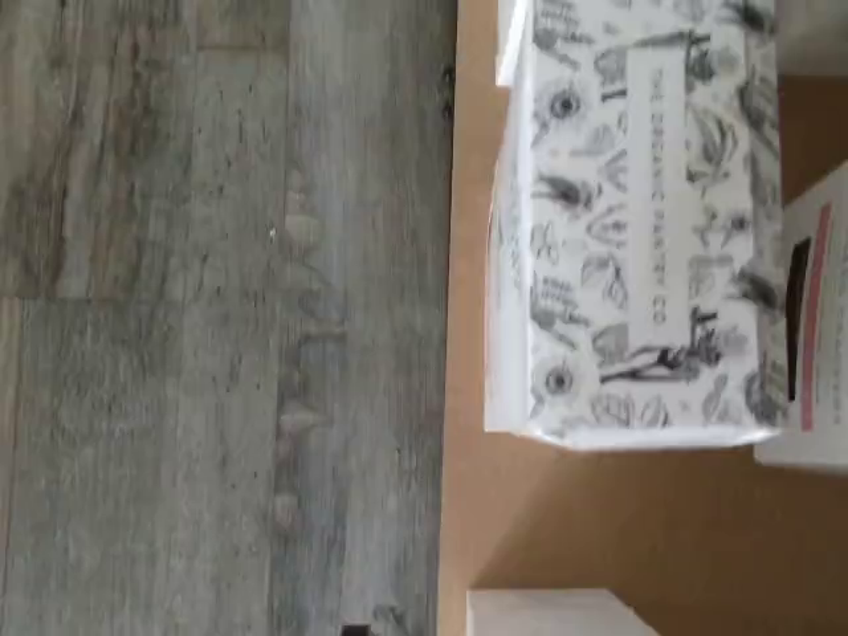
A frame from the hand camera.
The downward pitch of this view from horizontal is 82°.
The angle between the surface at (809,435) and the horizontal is 88°.
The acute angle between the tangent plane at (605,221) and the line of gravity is 81°.
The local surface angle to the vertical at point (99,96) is 90°.
